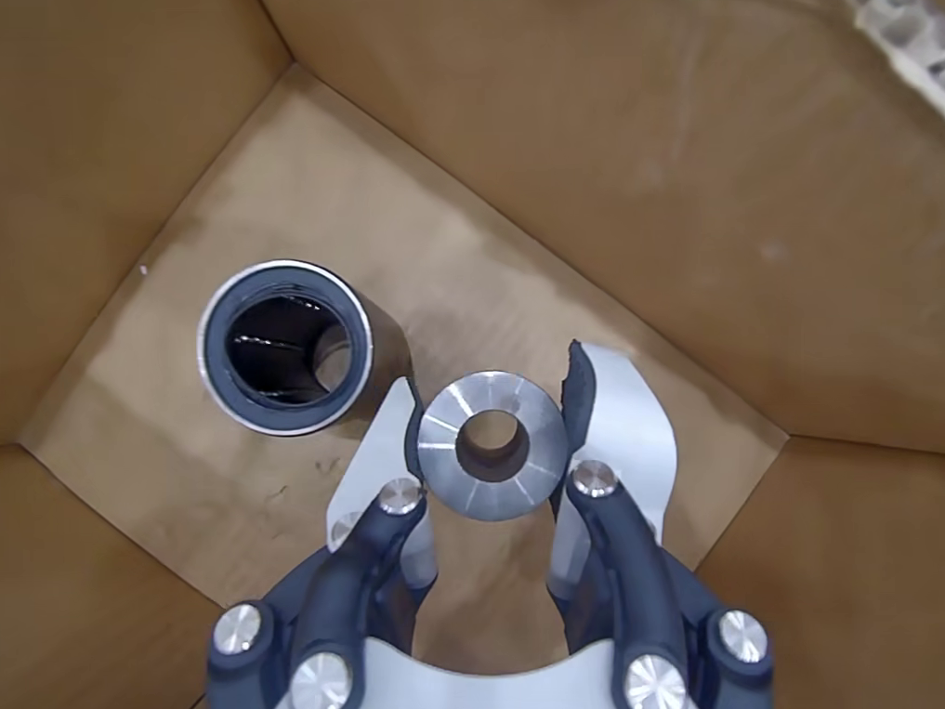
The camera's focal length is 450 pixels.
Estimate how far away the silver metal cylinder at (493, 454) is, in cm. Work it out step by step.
True size ≈ 3.5 cm
Endpoints: (477, 373), (507, 519)
Apparent size = sqrt((507 - 477)^2 + (519 - 373)^2) = 149 px
Depth = focal length * true size / apparent size = 450 * 3.5 / 149 = 10.6 cm
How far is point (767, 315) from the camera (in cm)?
13.0
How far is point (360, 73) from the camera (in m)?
0.164
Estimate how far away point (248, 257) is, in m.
0.192
